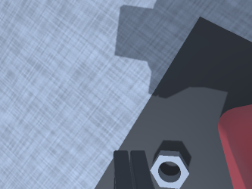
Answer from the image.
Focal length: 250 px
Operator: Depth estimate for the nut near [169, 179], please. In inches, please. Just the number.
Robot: 6.0
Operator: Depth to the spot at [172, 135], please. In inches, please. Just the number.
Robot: 6.1
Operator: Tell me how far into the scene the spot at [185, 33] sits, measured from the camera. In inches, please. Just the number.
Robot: 5.9
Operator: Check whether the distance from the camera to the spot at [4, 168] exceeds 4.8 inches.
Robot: yep
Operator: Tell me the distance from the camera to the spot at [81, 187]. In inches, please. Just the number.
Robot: 6.8
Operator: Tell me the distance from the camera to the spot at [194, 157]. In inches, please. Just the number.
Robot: 6.1
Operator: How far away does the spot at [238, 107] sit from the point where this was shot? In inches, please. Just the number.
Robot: 5.7
